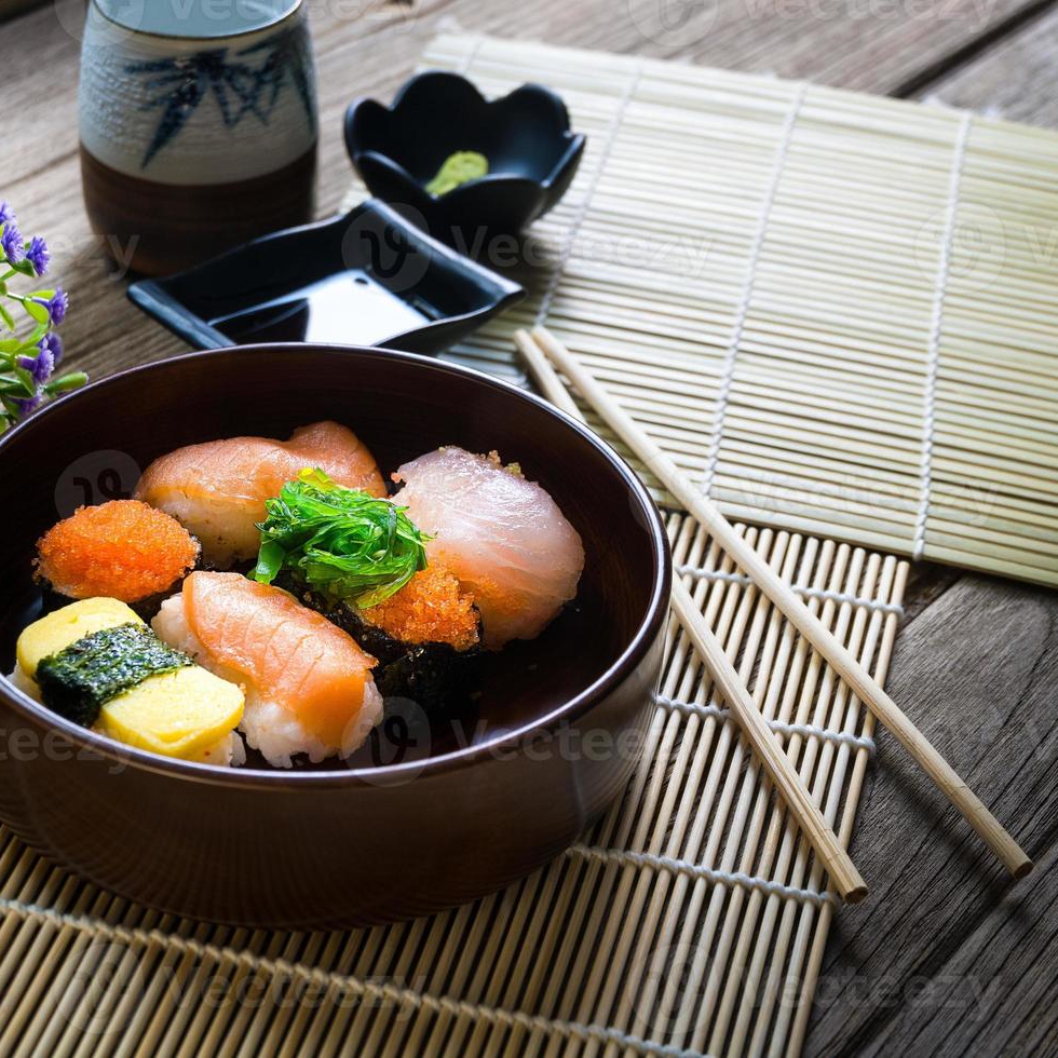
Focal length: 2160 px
Tell me the width of the wooden chopstick at 731,692 in the real world. Measure in mm.
Answer: around 5 millimeters
Which of the wooden chopstick at 731,692 and the bamboo rolling mat at 870,313 is at the front, depth-wise?
Answer: the wooden chopstick
